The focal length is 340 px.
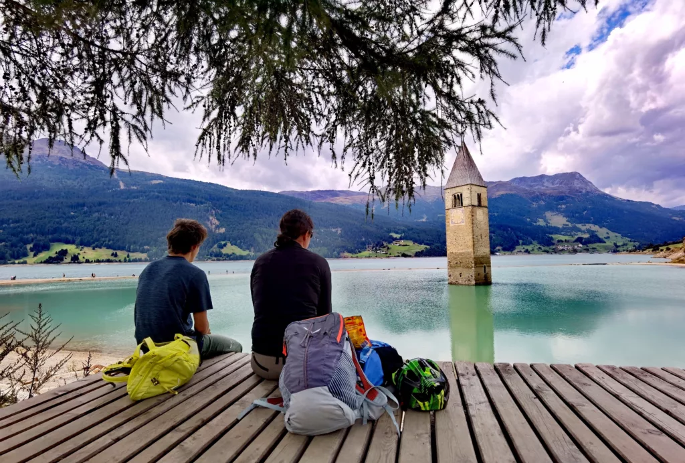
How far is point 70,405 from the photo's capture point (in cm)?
220

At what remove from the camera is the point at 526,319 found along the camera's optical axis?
51.5ft

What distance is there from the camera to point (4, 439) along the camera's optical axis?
176 centimetres

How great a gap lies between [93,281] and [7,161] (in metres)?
52.5

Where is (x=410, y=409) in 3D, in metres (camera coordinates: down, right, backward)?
(1.05, 0.40, -2.03)

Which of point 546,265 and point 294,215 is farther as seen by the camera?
point 546,265

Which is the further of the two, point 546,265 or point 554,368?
point 546,265

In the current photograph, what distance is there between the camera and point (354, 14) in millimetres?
2299

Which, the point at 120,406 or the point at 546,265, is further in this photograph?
the point at 546,265

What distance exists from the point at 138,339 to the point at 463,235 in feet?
98.4

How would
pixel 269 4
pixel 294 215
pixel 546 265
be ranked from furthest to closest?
1. pixel 546 265
2. pixel 294 215
3. pixel 269 4

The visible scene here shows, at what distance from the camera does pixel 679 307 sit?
55.8 ft

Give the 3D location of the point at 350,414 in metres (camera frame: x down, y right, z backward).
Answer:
(0.94, 0.04, -1.77)

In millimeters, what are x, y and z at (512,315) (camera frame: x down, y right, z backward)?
(4149, 8415, -17000)

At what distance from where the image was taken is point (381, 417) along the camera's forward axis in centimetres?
193

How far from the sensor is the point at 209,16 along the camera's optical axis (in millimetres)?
2162

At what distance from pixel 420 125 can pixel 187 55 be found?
1.79 meters

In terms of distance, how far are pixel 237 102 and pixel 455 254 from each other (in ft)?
100

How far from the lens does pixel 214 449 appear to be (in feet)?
5.30

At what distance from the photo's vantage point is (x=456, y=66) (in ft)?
8.11

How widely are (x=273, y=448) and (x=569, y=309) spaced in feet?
68.1

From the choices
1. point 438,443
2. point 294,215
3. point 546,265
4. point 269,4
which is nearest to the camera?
point 438,443

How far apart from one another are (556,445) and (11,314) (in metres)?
24.9
